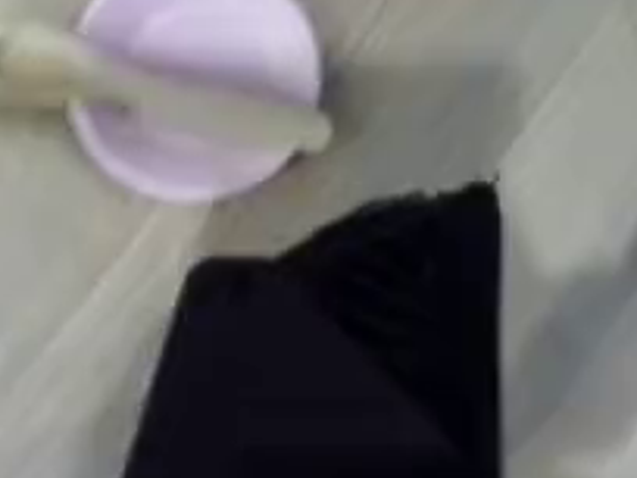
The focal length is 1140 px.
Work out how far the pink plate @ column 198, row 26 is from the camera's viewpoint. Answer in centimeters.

It's about 37.8 cm away.

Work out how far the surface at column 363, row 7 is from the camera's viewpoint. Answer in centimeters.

It's about 38.6 cm away.

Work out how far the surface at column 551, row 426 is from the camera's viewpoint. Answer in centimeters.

It's about 39.6 cm away.

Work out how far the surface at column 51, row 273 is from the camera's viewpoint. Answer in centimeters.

It's about 38.6 cm away.

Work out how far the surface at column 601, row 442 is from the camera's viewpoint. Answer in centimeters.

It's about 39.7 cm away.

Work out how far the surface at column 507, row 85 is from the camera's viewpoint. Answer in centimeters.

It's about 39.0 cm away.

